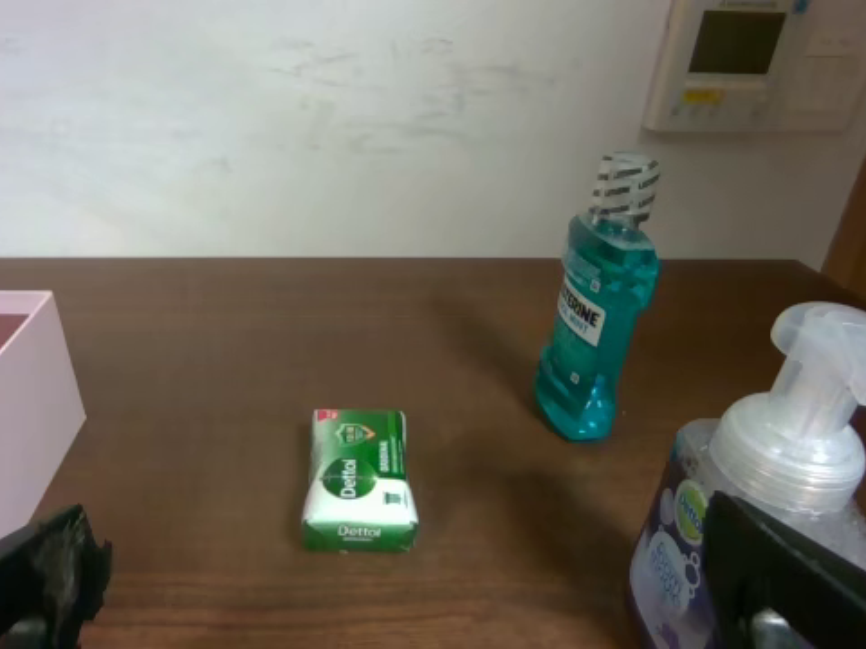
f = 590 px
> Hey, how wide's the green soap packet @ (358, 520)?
4.9 cm.
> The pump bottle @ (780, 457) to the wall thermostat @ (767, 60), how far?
53.4 cm.
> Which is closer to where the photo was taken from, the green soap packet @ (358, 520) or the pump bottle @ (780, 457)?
The pump bottle.
